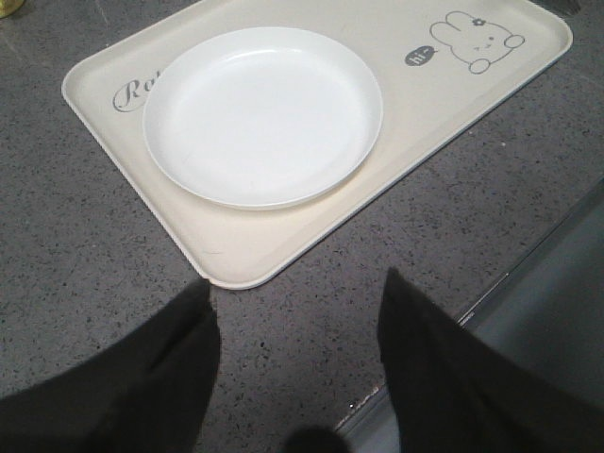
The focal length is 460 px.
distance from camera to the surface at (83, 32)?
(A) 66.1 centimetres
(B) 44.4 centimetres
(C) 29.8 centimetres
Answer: (B) 44.4 centimetres
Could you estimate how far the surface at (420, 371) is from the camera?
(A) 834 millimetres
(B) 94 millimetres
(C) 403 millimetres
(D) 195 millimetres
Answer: (B) 94 millimetres
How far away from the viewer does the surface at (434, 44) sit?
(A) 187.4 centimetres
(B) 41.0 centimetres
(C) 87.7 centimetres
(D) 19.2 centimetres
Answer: (B) 41.0 centimetres
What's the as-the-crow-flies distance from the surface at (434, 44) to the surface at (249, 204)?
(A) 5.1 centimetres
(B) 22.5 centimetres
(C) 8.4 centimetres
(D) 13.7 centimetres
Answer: (B) 22.5 centimetres
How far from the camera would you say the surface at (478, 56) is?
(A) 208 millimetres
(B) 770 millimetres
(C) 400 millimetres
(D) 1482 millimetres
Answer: (C) 400 millimetres
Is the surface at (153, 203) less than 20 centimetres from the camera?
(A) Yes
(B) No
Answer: (B) No
